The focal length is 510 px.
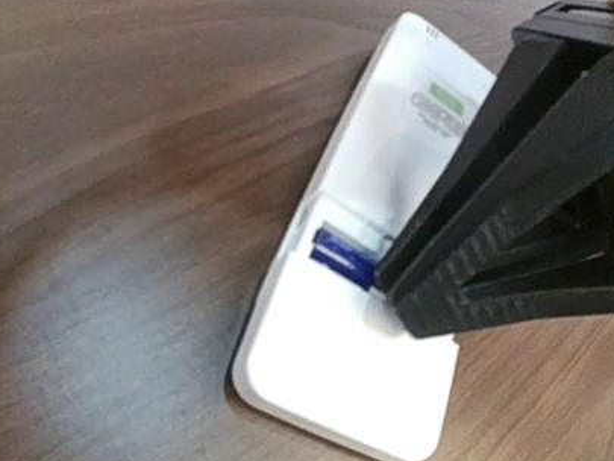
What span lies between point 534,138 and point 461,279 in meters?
0.035

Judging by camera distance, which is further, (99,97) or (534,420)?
(534,420)

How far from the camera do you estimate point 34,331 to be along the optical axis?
0.331 feet

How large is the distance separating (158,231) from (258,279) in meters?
0.029

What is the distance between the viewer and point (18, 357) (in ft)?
0.318

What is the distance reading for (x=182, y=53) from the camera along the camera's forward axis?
0.153m

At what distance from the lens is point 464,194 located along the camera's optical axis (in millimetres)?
118

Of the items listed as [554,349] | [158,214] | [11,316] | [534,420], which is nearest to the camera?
[11,316]

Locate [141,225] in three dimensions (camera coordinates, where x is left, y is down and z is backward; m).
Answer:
(0.041, -0.002, -0.123)

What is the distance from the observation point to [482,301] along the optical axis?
0.113 m

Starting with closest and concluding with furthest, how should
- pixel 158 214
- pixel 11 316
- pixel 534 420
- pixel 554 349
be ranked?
pixel 11 316, pixel 158 214, pixel 534 420, pixel 554 349

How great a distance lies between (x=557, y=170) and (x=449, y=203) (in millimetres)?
31

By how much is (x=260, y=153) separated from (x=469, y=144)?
0.061 m

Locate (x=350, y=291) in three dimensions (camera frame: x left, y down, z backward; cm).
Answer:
(-1.1, 1.5, -12.5)

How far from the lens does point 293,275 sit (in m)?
0.121

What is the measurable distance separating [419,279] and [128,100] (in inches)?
3.68

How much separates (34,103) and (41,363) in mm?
69

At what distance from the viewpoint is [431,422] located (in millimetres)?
121

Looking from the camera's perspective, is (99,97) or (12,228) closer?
(12,228)

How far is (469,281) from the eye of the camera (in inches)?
4.62

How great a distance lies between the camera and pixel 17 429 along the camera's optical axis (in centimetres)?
9.0

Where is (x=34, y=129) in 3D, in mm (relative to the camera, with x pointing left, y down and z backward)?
(71, -28, -120)

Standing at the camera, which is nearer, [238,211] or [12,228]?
[12,228]
